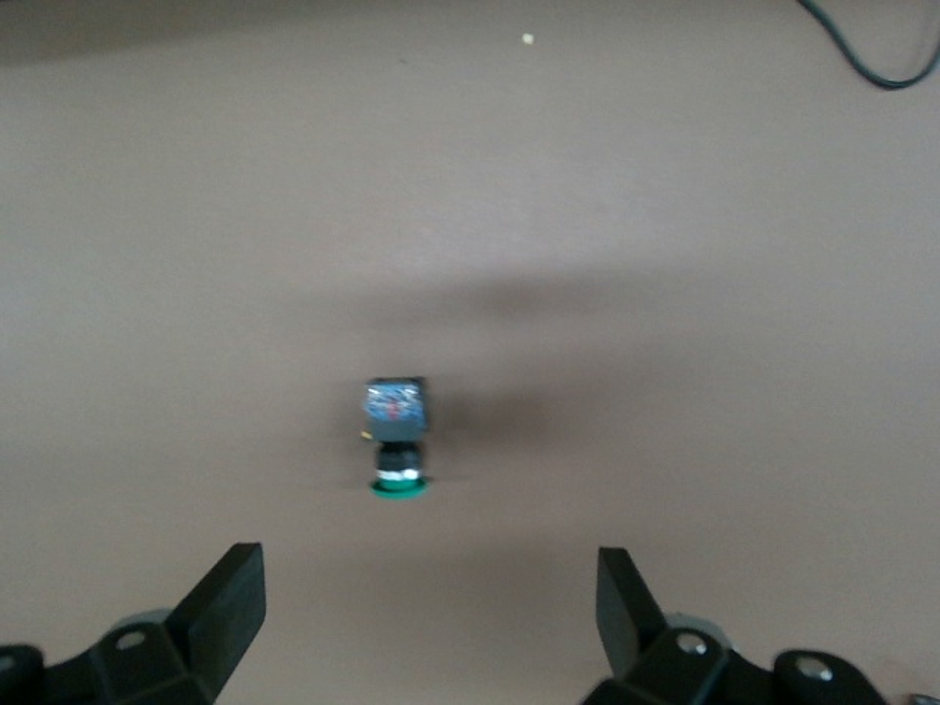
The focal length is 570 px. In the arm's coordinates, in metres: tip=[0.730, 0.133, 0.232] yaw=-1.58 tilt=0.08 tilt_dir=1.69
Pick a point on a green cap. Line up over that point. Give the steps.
Green cap: pixel (400, 489)
Spot straight below the gripper: (480, 398)
Gap right in the picture ≈ -0.053 m
Gap up in the picture ≈ -0.057 m
Picture right, in the arm's axes = (cos(yaw), sin(yaw)) = (cos(-1.58), sin(-1.58)) = (-0.009, -1.000)
Picture up, in the arm's axes = (-sin(yaw), cos(yaw)) = (1.000, -0.009)
Move = gap right * picture right + gap up * picture up = -0.053 * (-0.009, -1.000) + (-0.057) * (1.000, -0.009) = (-0.057, 0.054) m
New position = tip + move = (0.730, 0.133) + (-0.057, 0.054) = (0.673, 0.187) m
Length of the move = sqrt((-0.057)^2 + 0.054^2) = 0.079 m
Lined up already (within 0.02 m)? 0.079 >= 0.02, so no
